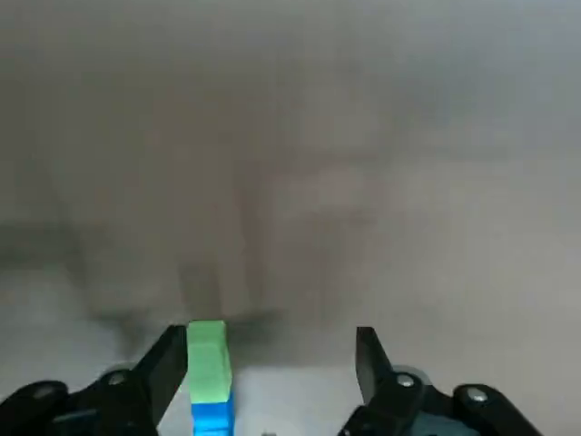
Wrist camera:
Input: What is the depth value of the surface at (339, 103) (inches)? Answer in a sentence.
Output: The range from the camera to the surface at (339, 103) is 6.0 in.
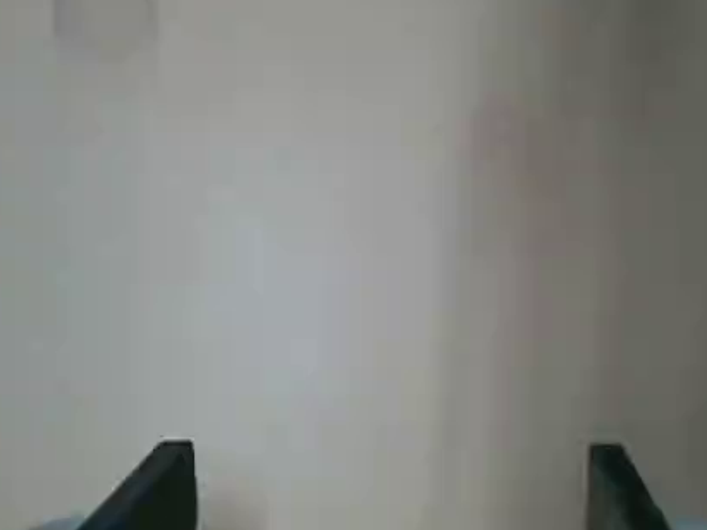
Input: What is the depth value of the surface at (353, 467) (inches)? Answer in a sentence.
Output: The range from the camera to the surface at (353, 467) is 26.3 in.
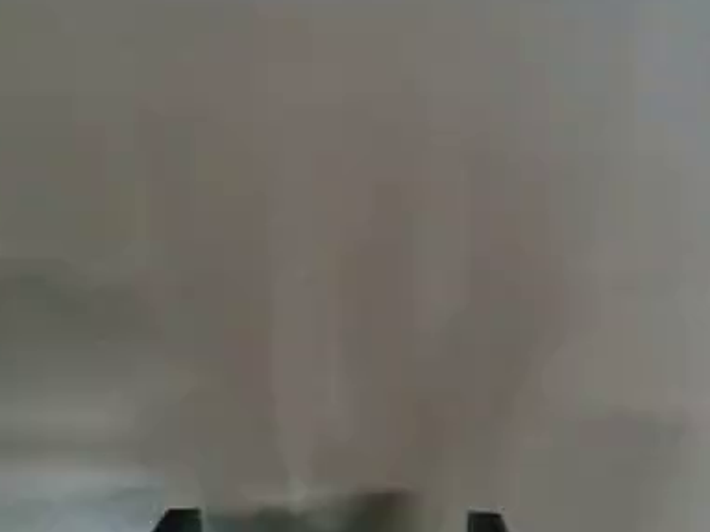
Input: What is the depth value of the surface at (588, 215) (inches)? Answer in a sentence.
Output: The range from the camera to the surface at (588, 215) is 5.8 in.
